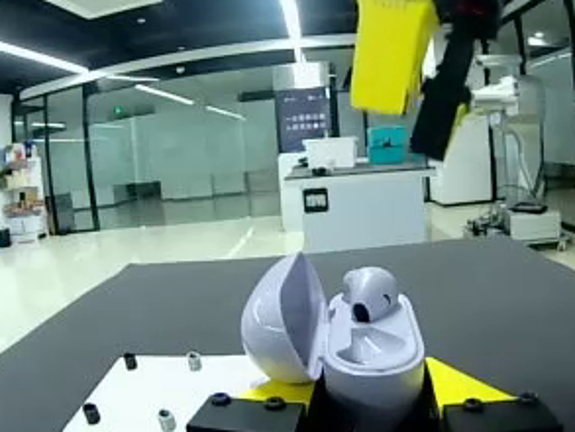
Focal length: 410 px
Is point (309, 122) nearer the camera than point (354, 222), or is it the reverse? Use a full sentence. In the depth comparison of point (309, 122) and point (354, 222), the closer one is point (354, 222).
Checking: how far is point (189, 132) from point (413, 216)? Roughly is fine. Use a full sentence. The actual distance between point (189, 132) and point (413, 216) is close to 351 centimeters.
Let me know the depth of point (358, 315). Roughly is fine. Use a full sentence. Point (358, 315) is at a depth of 12 centimeters.
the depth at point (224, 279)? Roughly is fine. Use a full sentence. The image puts point (224, 279) at a depth of 58 centimeters.
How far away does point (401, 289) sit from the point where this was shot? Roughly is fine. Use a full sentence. In this image, the depth of point (401, 289) is roughly 46 centimeters.
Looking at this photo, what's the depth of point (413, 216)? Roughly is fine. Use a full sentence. From where the picture was taken, point (413, 216) is about 251 centimeters away.
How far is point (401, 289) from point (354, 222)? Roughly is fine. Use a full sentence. Measured point to point, point (401, 289) and point (354, 222) are 206 centimeters apart.
